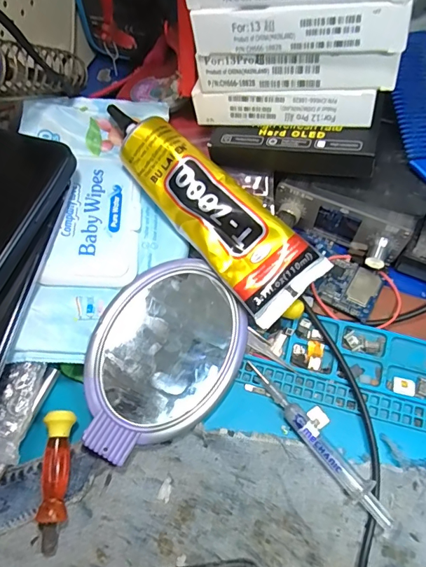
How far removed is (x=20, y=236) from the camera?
0.773ft

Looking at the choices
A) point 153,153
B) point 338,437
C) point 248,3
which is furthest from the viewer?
point 153,153

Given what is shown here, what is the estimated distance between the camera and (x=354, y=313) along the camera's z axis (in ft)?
0.88

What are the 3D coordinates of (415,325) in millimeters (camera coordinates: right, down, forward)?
(126, 26, 268)

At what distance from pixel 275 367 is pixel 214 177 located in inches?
4.68

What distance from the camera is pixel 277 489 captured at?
22.7 cm

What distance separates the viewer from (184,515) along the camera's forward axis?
22.3 centimetres

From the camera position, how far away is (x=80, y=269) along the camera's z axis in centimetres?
25.2

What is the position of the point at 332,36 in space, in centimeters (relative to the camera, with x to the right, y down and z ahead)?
(5.9, -12.3, 21.5)

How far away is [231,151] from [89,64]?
20.3 cm

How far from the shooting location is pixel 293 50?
0.23 m

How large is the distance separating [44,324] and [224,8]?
19.2 cm

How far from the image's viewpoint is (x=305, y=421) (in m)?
0.23

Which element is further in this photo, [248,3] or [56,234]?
[56,234]

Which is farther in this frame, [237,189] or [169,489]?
[237,189]

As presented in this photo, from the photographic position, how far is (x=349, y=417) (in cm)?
24.2

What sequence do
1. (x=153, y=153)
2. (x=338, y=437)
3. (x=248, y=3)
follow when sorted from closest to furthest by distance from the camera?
1. (x=248, y=3)
2. (x=338, y=437)
3. (x=153, y=153)

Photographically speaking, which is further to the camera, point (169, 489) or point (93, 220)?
point (93, 220)

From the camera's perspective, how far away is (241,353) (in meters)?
0.26

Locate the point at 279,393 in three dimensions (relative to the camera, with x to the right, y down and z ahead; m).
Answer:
(0.038, 0.062, 0.245)

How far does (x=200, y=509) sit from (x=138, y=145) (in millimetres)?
208

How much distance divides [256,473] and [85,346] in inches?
4.55

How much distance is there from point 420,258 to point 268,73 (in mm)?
145
